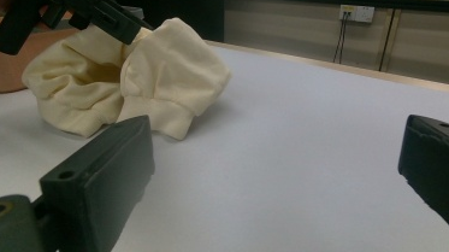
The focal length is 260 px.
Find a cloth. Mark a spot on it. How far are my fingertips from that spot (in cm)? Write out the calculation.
Where the fingertips would meet: pixel (273, 122), depth ≈ 11.2 cm
Cloth: pixel (101, 81), depth ≈ 28.7 cm
Forward = object depth - fingertip depth = 28.7 - 11.2 = 17.5 cm
Right of the fingertips ≈ -17.5 cm
Down from the fingertips ≈ -3.5 cm
Distance = √(forward² + right² + down²) = √(17.5² + (-17.5)² + (-3.5)²) = 25.0 cm
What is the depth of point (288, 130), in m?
0.284
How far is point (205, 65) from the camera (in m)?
0.276
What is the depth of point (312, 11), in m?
1.488
